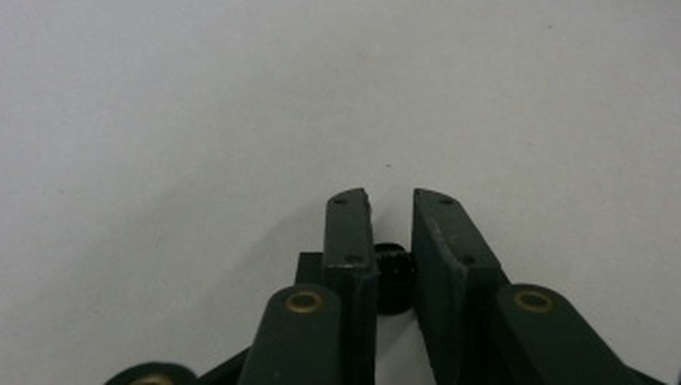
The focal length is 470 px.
**Question:** Estimate the distance between the camera and the spot at pixel (200, 268).
**Answer:** 12 centimeters

**Question:** Quick sanity check: the spot at pixel (530, 180) more than 20 centimeters out from the camera? (yes/no)
**Answer:** No

**Question:** What is the distance between the camera and the spot at pixel (611, 247)?
**Answer:** 12 centimeters

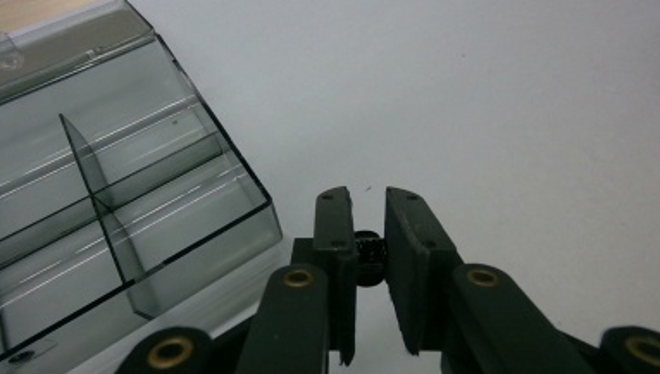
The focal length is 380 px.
**Question:** Estimate the distance between the camera and the spot at pixel (481, 238).
**Answer:** 17 centimeters

**Question:** Quick sanity check: the spot at pixel (490, 168) more than 10 centimeters out from the camera? (yes/no)
**Answer:** Yes

**Question:** What is the distance between the camera and the spot at pixel (269, 73)?
**Answer:** 24 centimeters

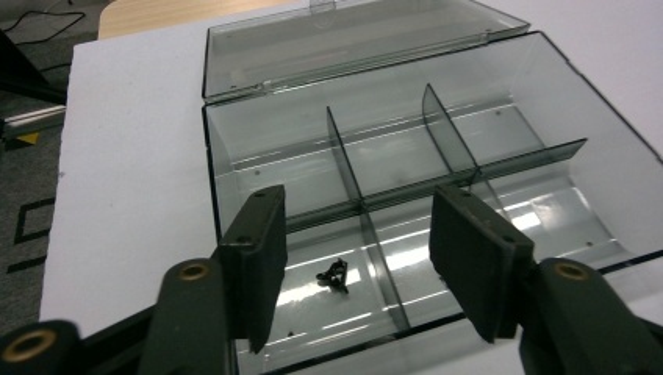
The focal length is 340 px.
**Question:** Estimate the distance between the camera and the spot at pixel (385, 192).
**Answer:** 16 centimeters

**Question:** Quick sanity check: the spot at pixel (599, 174) more than 9.2 centimeters out from the camera? (yes/no)
**Answer:** Yes

**Question:** What is the distance between the camera and the spot at pixel (393, 227)?
**Answer:** 17 centimeters

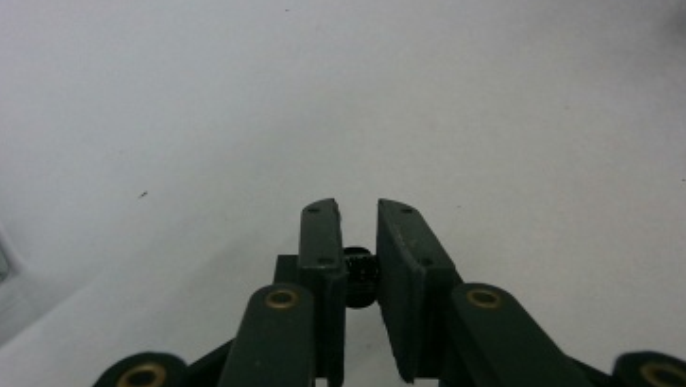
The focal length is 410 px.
**Question:** Estimate the distance between the camera and the spot at pixel (104, 250).
**Answer:** 14 centimeters

**Question:** Quick sanity check: the spot at pixel (231, 65) more than 9.4 centimeters out from the camera? (yes/no)
**Answer:** Yes

**Question:** What is the distance between the camera and the spot at pixel (620, 270)?
**Answer:** 15 centimeters

